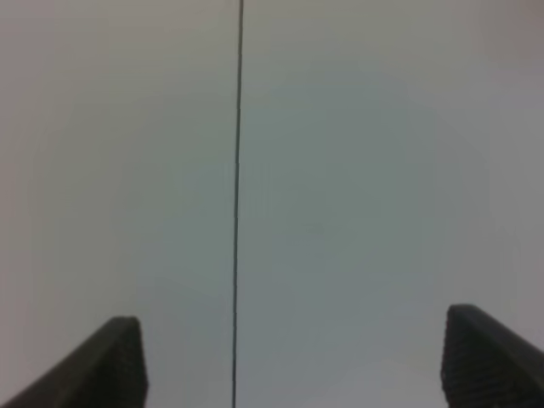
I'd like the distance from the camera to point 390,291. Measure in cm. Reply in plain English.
The camera is separated from point 390,291 by 61.1 cm.
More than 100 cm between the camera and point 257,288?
No
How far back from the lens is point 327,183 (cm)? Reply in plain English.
The camera sees point 327,183 at a depth of 61.2 cm.
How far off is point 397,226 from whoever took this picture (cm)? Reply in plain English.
The camera is separated from point 397,226 by 60.6 cm.
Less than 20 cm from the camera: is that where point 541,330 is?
No
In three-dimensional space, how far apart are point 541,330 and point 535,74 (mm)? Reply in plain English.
The actual distance between point 541,330 and point 535,74 is close to 293 mm.
